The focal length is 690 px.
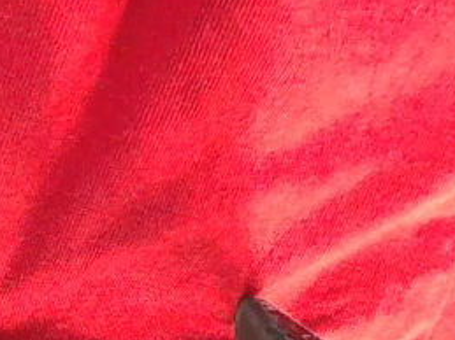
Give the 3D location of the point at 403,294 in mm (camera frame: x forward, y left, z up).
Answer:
(180, -44, -32)

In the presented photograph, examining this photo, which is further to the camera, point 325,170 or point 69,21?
point 325,170

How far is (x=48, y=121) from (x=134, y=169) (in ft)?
0.063

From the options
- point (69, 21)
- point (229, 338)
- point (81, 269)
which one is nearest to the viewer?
point (69, 21)

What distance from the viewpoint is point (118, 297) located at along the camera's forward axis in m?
0.148

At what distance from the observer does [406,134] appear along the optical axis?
0.153m

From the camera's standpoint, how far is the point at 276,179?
144mm

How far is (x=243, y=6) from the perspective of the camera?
0.120 meters

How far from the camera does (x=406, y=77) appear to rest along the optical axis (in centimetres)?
14.6

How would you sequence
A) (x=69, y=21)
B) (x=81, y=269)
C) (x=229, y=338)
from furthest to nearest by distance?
(x=229, y=338) > (x=81, y=269) > (x=69, y=21)

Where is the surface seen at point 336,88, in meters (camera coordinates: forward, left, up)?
(0.139, -0.020, 0.015)

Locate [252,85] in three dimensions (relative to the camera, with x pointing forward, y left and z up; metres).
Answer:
(0.129, -0.004, 0.015)

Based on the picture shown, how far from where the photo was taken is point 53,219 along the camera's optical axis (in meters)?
0.133

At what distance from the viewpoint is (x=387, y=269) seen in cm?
17.4

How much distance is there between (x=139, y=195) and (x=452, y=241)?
8.6 cm

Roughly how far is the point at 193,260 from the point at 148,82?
0.142ft

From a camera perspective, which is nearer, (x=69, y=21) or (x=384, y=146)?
(x=69, y=21)

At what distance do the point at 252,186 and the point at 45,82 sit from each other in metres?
0.047

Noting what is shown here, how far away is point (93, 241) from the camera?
13.7 cm

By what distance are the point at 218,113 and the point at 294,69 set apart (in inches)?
0.62

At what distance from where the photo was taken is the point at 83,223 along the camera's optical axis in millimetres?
134

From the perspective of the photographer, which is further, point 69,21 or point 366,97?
point 366,97

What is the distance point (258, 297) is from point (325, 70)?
0.181 ft
